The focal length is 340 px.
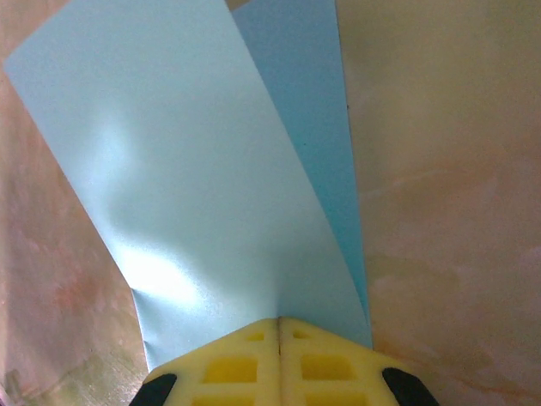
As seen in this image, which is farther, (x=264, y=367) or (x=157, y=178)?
(x=157, y=178)

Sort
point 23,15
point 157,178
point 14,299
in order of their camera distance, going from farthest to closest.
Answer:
point 14,299 > point 23,15 > point 157,178

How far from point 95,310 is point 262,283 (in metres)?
0.122

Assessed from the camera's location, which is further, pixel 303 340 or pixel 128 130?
pixel 128 130

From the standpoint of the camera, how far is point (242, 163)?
0.293 ft

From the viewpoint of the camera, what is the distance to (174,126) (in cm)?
10.1

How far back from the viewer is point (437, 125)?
0.063m

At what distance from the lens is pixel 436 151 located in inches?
2.51

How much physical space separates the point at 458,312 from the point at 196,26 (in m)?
0.094

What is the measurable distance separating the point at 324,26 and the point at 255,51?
0.019 meters

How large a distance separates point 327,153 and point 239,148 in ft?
0.081

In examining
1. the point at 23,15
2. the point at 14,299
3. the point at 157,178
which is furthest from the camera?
the point at 14,299

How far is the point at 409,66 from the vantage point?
2.52 inches

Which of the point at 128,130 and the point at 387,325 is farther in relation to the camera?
the point at 128,130

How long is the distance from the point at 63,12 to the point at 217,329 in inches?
5.16

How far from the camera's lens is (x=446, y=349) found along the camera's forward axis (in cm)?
6.9

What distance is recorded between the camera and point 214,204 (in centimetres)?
9.8

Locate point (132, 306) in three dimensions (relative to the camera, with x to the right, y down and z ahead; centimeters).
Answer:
(-6.1, 4.6, 14.7)

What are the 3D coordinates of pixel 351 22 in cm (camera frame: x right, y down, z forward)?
(1.7, -3.8, 6.9)

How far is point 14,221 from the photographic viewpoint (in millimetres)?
228

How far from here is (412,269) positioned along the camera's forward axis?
7.0 centimetres

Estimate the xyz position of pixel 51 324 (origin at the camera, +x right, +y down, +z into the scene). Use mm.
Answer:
(-144, 80, 218)
